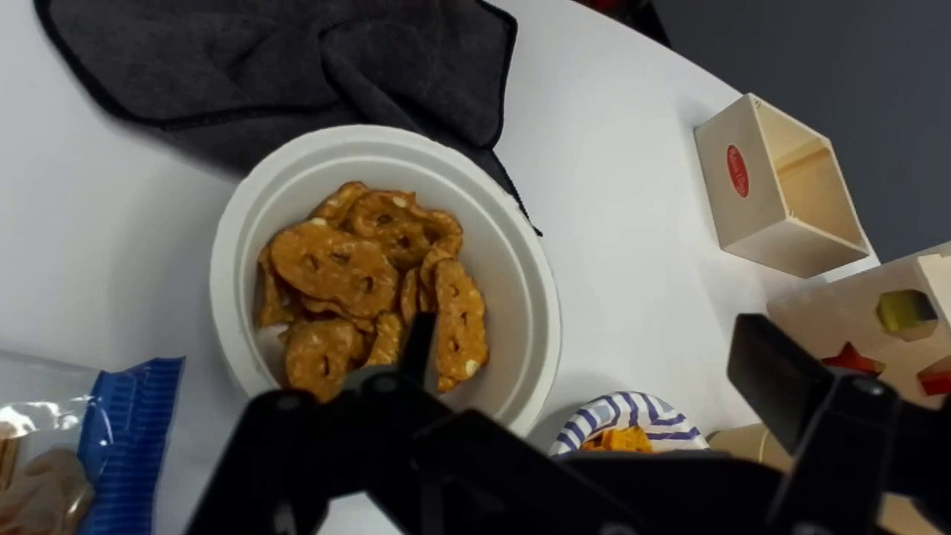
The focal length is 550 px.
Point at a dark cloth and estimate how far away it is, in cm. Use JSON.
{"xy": [232, 73], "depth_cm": 26.7}
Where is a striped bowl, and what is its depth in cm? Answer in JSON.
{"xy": [622, 409], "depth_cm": 29.7}
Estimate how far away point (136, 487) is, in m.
0.187
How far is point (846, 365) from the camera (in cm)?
43.7
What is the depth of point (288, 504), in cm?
8.4
